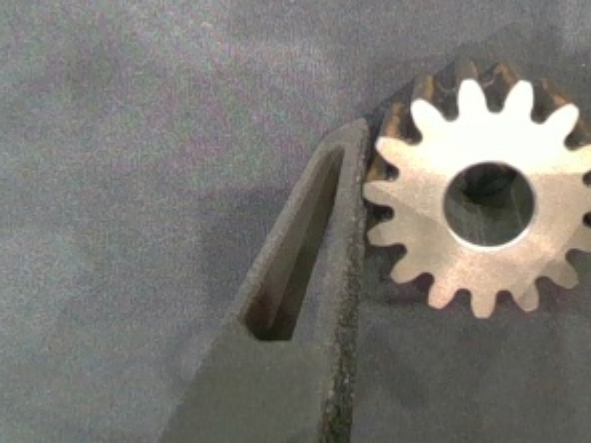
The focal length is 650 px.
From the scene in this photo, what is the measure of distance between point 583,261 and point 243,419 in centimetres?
8.6

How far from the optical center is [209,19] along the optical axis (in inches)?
4.90

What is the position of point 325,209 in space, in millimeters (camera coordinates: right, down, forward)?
(5, -2, 103)

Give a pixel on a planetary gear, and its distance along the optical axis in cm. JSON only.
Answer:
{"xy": [483, 197], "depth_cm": 11.9}

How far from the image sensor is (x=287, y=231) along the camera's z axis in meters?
0.094

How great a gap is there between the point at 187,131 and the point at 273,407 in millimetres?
76

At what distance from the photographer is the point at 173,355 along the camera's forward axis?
157mm

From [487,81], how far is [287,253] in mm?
47

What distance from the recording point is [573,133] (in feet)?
0.337

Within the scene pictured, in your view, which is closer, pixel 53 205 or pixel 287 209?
pixel 287 209

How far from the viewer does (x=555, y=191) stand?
0.102 meters

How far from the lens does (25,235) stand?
152 mm

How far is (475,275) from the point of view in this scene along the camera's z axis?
110 mm

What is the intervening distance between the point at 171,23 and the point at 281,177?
36mm

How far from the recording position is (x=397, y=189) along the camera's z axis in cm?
10.8

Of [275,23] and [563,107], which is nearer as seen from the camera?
[563,107]

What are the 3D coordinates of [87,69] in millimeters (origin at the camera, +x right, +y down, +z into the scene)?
(-40, -30, 134)

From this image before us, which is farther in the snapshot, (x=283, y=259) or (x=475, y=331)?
(x=475, y=331)
